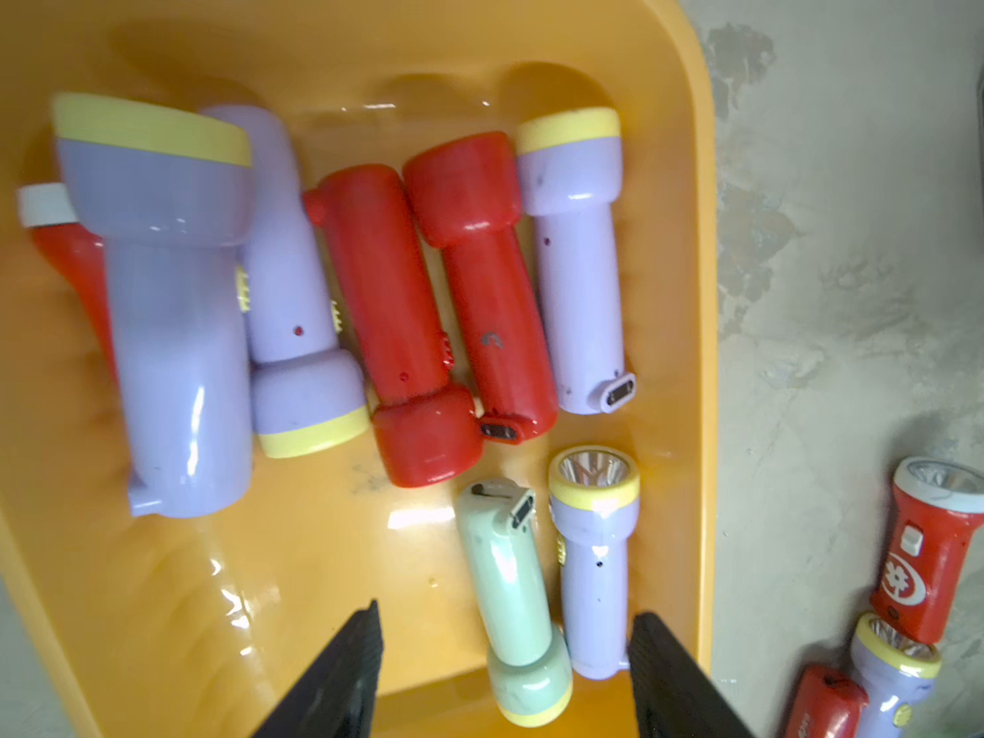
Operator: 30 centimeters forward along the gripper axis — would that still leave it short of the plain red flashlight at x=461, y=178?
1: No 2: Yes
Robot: 1: No
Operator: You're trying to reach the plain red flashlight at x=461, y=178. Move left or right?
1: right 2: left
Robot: 2: left
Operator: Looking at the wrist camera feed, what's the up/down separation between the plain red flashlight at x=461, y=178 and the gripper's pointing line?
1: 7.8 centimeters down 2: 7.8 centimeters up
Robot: 2: 7.8 centimeters up
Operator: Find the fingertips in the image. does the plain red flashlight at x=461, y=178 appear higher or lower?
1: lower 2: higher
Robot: 2: higher
